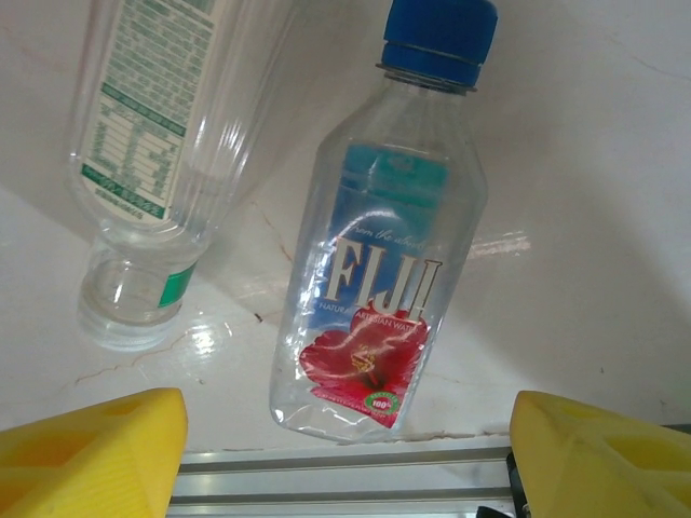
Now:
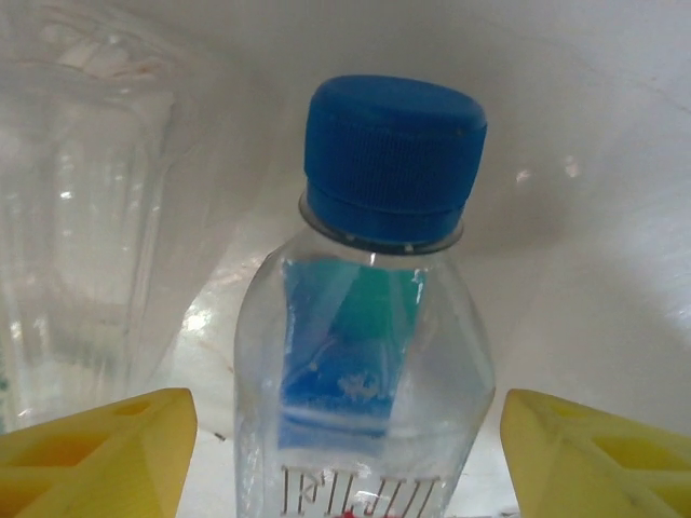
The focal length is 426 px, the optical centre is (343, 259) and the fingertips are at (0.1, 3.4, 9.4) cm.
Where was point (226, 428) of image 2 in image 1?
[266, 308]
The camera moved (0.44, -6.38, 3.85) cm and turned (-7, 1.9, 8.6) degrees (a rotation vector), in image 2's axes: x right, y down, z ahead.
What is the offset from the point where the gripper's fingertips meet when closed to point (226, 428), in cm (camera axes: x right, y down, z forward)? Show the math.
Match in image 1: (266, 308)
Lens distortion: small
With the camera's turn undone = (266, 308) rotated by (7, -1.9, -8.6) degrees = (256, 268)
Shift in y = 268 - 428 = -160 px
Pixels from centre = 268 - 259 = 9 px
Depth = (focal length * move down - pixels from centre * move ahead) / shift = (426 * (-6.38) - 9 * 3.85) / (-160) = (-2717.88 - 34.65) / (-160) = -2752.53 / (-160) = 17.2 cm
Right of the camera = (x - centre x) * depth / focal length = (226 - 343) * 17.2 / 426 = -4.7 cm
Down from the camera = (y - centre y) * depth / focal length = (428 - 259) * 17.2 / 426 = 6.8 cm
From the fingertips = (right, down, depth) - fingertips = (-4.7, 6.8, 17.2) - (0.1, 3.4, 9.4) = (-4.8, 3.4, 7.8) cm
Is that point where the fingertips would close? no
